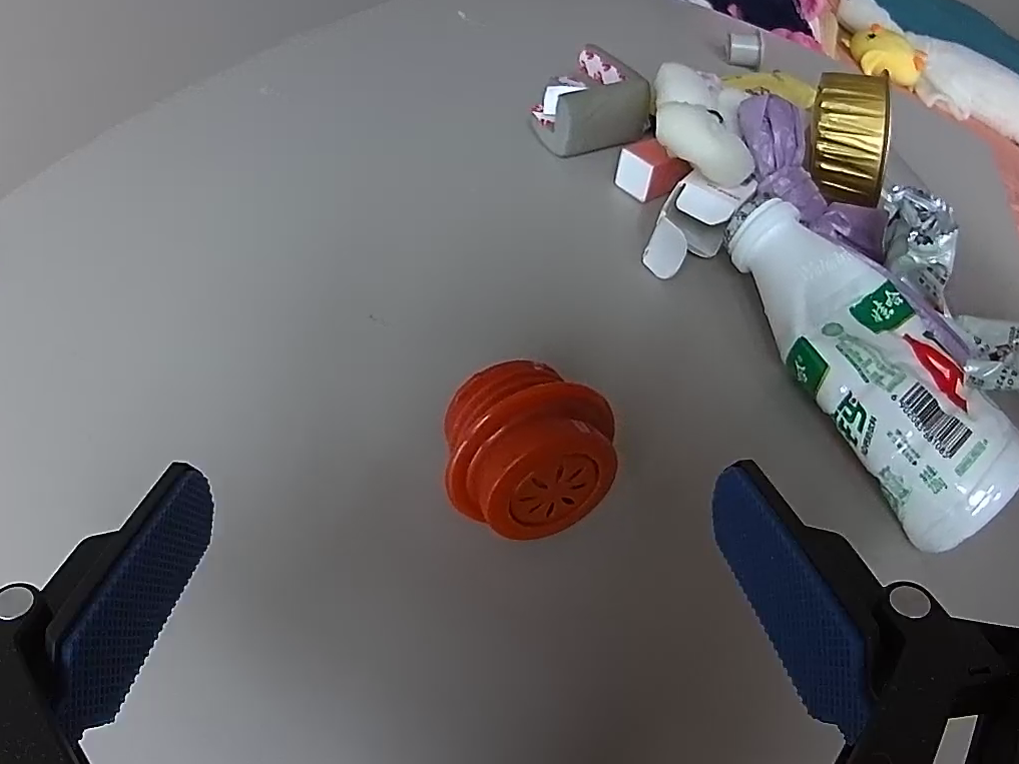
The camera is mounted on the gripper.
1. How far is the gold foil cup located at (850, 137) from me, looking through this camera?
Around 23.0cm
2. the crushed orange-red plastic cup located at (532, 463) how wide
Around 3.8cm
3. Tell me how far it is between the gold foil cup located at (850, 137) and the crushed orange-red plastic cup located at (532, 463).
Around 21.5cm
